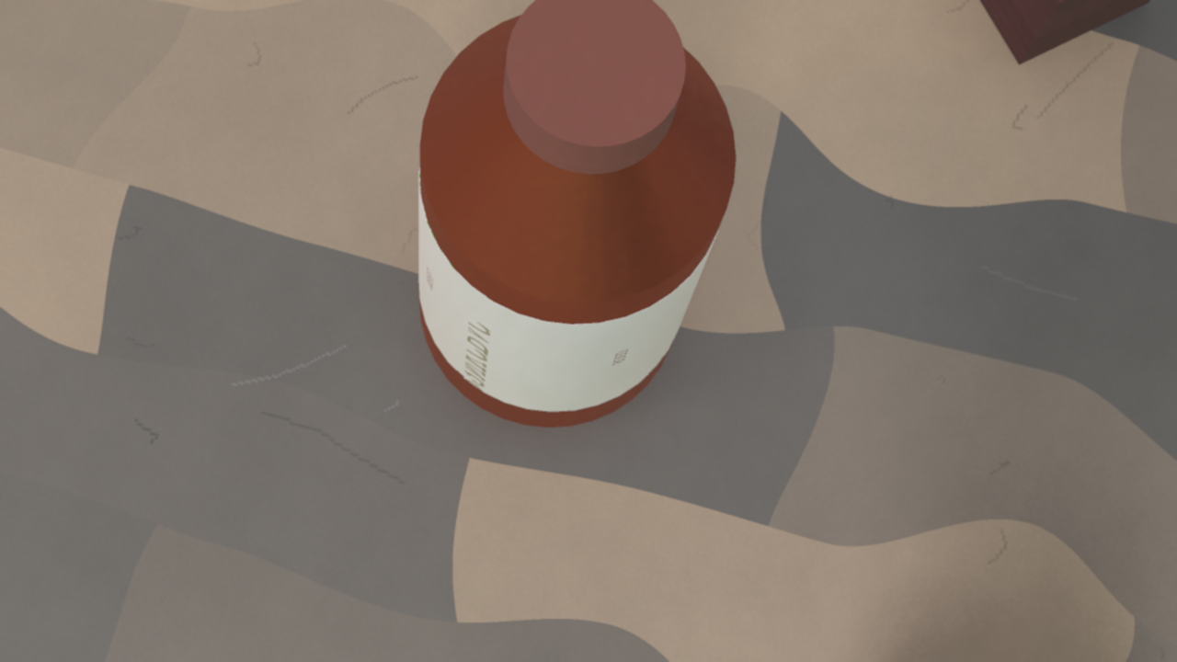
Q1. I'd like the distance from the camera to the bottle near x=567, y=207.
A1. 38.4 cm.

Q2. I'd like the distance from the camera to the point at x=475, y=188.
A2. 39.2 cm.

Q3. I'd like the distance from the camera to the point at x=622, y=321.
A3. 41.6 cm.

Q4. I'd like the distance from the camera to the point at x=503, y=193.
A4. 38.8 cm.

Q5. I'd like the distance from the camera to the point at x=429, y=184.
A5. 40.2 cm.

Q6. I'd like the distance from the camera to the point at x=946, y=28.
A6. 52.5 cm.

